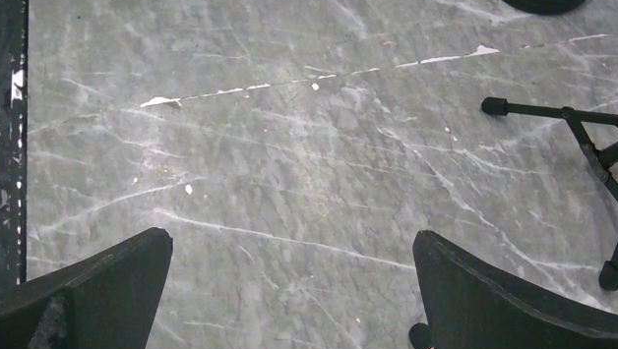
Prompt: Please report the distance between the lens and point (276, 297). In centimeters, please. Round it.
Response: Close to 33 centimeters.

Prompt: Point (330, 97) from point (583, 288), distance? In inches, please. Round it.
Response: Roughly 10 inches.

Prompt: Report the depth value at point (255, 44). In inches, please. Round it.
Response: It's roughly 16 inches from the lens.

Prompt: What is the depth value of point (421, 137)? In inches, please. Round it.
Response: The depth is 15 inches.

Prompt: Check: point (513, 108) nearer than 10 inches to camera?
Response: No

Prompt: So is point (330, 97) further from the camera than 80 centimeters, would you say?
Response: No

